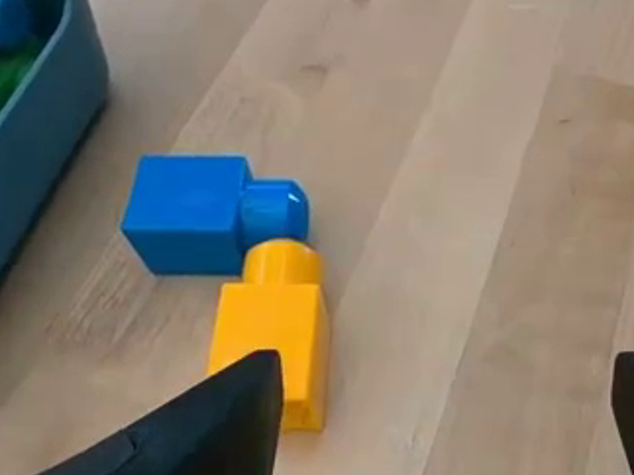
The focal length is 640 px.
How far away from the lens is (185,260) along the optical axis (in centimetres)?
23.4

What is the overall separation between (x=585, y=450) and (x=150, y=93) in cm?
23.1

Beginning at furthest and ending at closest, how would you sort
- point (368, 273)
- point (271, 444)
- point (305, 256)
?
point (368, 273) > point (305, 256) > point (271, 444)

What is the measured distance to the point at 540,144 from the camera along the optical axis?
0.830 ft

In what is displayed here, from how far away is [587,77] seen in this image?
26.9 cm

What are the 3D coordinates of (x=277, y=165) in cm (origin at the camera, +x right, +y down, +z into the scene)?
(-1.5, -2.9, 26.4)

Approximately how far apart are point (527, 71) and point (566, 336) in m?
0.13

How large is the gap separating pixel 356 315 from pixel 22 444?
0.12 m

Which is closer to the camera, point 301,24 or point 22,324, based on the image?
point 22,324

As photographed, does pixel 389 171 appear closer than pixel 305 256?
No

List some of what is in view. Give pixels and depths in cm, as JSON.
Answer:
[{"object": "table", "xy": [430, 450], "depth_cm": 19.4}, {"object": "orange-yellow brick", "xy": [273, 328], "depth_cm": 19.3}, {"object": "blue brick", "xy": [191, 214], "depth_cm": 21.9}]

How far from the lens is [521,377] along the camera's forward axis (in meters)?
0.20

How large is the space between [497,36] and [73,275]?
207 millimetres

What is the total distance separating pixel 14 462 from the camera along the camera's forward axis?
0.21 metres

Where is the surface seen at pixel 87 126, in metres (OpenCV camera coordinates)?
(-0.098, -0.047, 0.290)

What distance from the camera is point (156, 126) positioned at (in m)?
0.28

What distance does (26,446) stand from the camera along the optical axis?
0.705 ft

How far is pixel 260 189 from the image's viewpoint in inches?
8.78
